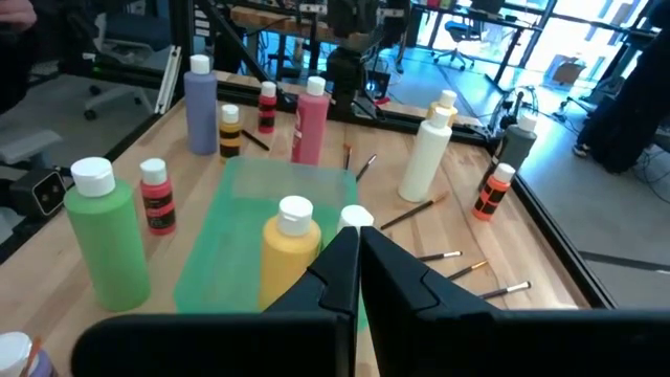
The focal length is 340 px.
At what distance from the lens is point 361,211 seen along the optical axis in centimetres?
28.2

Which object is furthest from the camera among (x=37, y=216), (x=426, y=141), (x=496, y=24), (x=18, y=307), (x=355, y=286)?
(x=496, y=24)

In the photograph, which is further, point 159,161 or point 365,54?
point 365,54

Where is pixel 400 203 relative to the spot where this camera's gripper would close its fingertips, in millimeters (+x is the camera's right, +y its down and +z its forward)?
(105, 13, 474)

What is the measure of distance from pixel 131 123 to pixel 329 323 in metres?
2.610

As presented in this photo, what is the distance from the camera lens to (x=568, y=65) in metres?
4.322

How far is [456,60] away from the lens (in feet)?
15.462

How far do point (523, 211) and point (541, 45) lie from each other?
4.743m

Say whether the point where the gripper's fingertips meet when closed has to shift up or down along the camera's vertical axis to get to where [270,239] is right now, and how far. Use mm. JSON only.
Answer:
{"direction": "down", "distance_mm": 25}

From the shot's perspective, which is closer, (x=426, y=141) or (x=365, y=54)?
(x=426, y=141)

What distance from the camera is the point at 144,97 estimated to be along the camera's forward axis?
7.842ft

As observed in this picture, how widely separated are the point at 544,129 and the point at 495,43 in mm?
1572

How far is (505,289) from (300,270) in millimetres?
320

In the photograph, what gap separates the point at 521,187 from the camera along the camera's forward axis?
671 mm

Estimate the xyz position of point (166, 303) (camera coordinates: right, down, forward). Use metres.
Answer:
(-0.178, 0.126, 0.362)

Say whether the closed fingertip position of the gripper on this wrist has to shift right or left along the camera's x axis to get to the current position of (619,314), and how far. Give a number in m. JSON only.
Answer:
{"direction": "right", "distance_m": 0.020}

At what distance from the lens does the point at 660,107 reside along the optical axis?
8.531ft

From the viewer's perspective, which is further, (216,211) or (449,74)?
(449,74)

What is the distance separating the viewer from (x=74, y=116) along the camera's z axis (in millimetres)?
2200

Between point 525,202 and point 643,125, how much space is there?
9.777ft

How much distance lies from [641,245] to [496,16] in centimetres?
310.4

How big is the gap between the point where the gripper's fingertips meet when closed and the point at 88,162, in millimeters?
268

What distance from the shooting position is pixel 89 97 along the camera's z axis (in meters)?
2.429

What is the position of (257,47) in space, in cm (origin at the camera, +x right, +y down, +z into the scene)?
(-39.7, -71.9, 177.4)

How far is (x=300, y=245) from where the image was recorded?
0.276 m

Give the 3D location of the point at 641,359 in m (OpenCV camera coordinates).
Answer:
(0.032, 0.018, 0.035)

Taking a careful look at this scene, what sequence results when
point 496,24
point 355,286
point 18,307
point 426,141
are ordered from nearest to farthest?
point 355,286
point 18,307
point 426,141
point 496,24
